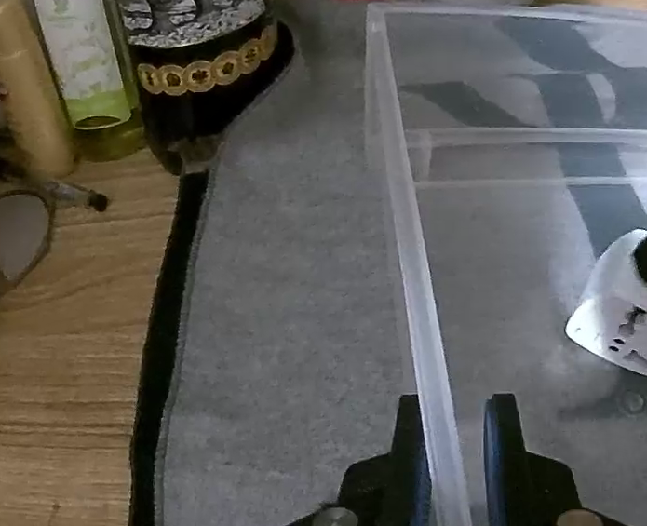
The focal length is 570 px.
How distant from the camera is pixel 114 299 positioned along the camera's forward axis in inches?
9.06

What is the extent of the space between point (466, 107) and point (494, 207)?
4.3 centimetres

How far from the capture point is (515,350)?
18.7cm

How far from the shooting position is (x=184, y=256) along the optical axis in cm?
23.4

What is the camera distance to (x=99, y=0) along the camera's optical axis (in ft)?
0.72

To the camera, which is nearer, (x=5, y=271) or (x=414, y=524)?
(x=414, y=524)

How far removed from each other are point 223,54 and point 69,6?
81 mm

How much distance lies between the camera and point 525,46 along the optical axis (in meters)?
0.19

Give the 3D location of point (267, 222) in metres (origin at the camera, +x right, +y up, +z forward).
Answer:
(-0.022, 0.016, 0.227)

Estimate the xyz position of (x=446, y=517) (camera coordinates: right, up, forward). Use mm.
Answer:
(19, -43, 89)

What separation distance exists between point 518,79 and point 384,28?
0.06 meters

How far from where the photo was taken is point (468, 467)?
163 millimetres

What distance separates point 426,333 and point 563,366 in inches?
3.77

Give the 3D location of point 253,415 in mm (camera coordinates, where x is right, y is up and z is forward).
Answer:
(-24, -49, 183)

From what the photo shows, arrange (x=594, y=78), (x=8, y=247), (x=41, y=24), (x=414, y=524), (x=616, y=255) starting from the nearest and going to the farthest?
1. (x=414, y=524)
2. (x=616, y=255)
3. (x=594, y=78)
4. (x=41, y=24)
5. (x=8, y=247)

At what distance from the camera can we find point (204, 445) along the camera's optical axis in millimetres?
177

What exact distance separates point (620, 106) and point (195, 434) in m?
0.20

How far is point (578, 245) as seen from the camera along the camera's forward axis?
0.21 m

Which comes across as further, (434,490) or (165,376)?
(165,376)

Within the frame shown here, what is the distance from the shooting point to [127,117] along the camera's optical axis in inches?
10.56

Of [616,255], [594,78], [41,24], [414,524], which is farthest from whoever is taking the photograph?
[41,24]

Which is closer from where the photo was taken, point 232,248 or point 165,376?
point 165,376
